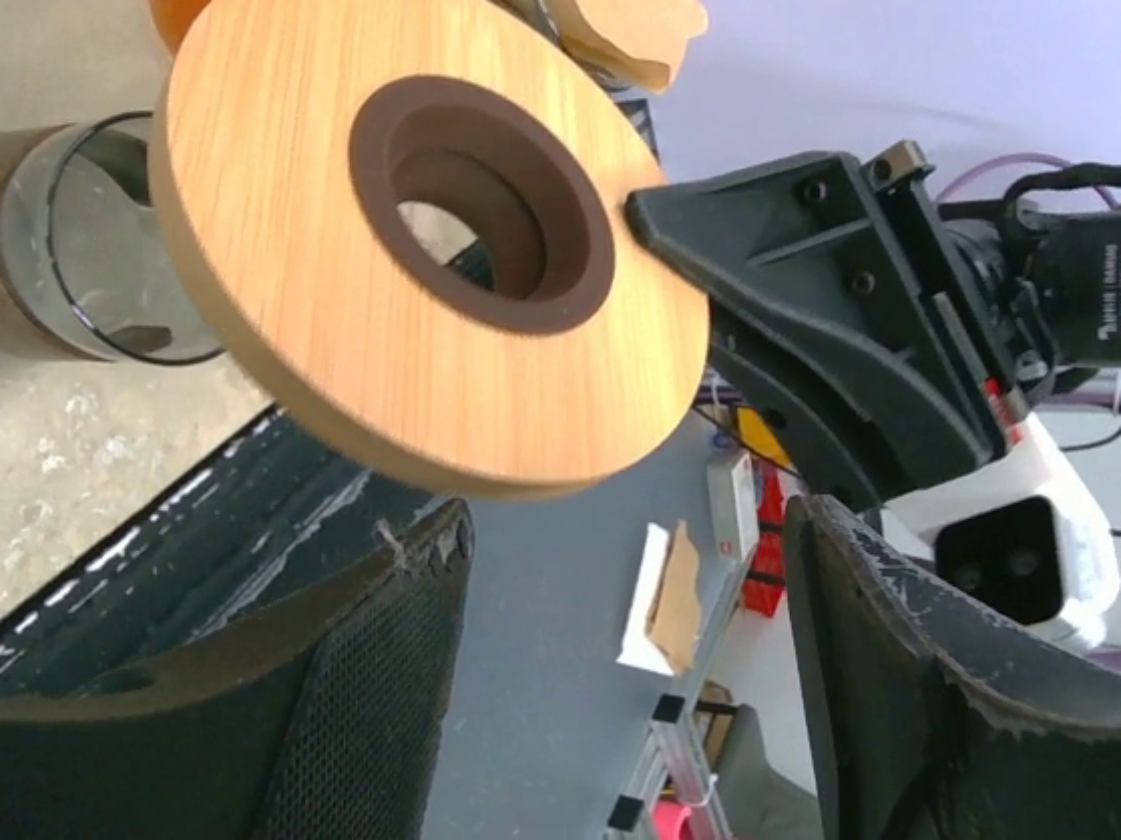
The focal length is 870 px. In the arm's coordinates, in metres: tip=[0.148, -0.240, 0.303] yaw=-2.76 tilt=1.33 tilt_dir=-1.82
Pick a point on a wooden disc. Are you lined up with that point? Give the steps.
Wooden disc: at (491, 392)
Where the gripper would land if lowered straight down: (540, 507)
Offset right in the image ≈ -0.006 m
Offset up in the image ≈ 0.020 m
Image right, in the arm's axes = (cos(yaw), sin(yaw)) = (cos(-2.76), sin(-2.76)) = (-0.928, -0.372)
Image up, in the arm's axes = (-sin(yaw), cos(yaw)) = (0.372, -0.928)
Move = offset right × image right + offset up × image up = -0.006 × (-0.928, -0.372) + 0.020 × (0.372, -0.928) = (0.013, -0.016) m
Target = tip + move = (0.148, -0.240) + (0.013, -0.016) = (0.161, -0.256) m
Distance to move = √(0.013² + (-0.016)²) = 0.021 m
Lined up (within 0.02 m)? 0.021 ≥ 0.02, so no
